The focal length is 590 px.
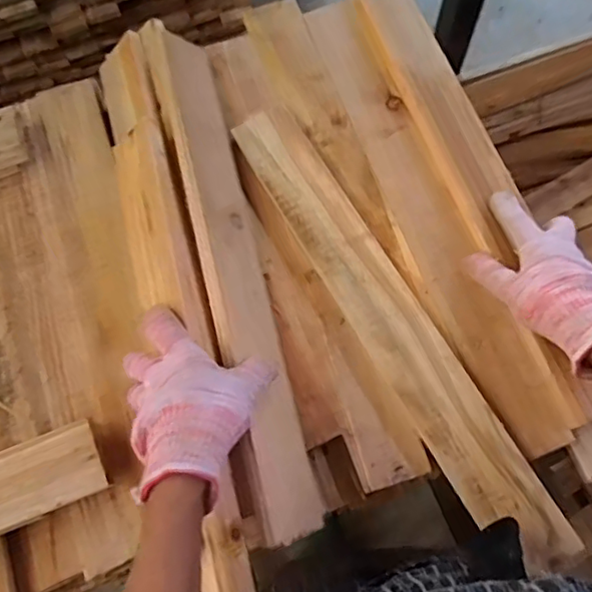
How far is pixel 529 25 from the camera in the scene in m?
1.63

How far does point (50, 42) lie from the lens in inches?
47.42

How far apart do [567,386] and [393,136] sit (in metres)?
0.29

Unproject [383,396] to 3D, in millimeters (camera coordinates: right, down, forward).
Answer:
(79, 91, 534)

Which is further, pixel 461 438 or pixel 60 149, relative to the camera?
pixel 60 149

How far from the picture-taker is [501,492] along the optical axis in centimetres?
48.6

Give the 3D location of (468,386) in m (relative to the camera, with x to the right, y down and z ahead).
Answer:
(0.151, 0.079, 0.514)

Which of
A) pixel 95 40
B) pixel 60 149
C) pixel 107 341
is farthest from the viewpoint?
pixel 95 40

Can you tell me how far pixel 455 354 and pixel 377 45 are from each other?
33.8 cm

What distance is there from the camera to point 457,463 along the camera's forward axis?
494 mm

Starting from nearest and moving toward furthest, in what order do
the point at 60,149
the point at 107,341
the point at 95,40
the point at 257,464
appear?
the point at 257,464
the point at 107,341
the point at 60,149
the point at 95,40

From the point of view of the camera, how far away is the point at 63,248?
0.59m

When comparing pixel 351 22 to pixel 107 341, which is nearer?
pixel 107 341

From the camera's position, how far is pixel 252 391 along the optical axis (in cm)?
45.0

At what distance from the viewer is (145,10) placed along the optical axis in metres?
1.21

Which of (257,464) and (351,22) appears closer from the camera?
(257,464)

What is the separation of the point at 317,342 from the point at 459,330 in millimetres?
132

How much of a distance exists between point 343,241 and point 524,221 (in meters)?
0.17

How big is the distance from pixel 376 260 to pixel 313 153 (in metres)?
0.13

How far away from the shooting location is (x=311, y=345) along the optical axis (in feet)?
1.81

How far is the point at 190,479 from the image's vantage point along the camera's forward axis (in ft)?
1.27

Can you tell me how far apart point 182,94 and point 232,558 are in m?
0.42

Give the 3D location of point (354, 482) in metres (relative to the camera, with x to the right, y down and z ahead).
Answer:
(0.052, 0.166, 0.526)
